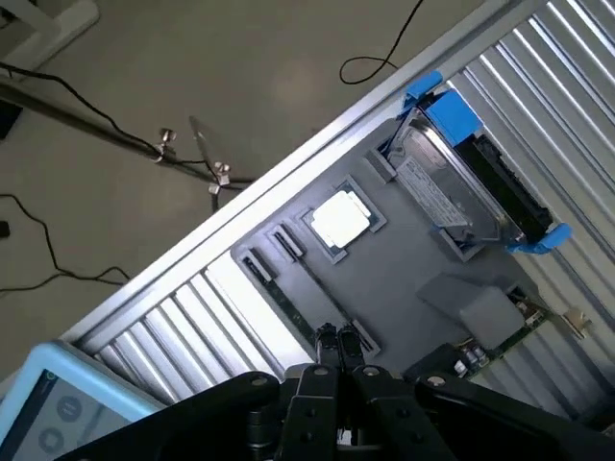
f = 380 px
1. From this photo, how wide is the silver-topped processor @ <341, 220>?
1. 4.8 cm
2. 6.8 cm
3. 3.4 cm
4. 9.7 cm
1.
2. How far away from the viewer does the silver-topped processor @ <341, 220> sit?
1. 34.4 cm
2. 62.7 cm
1.
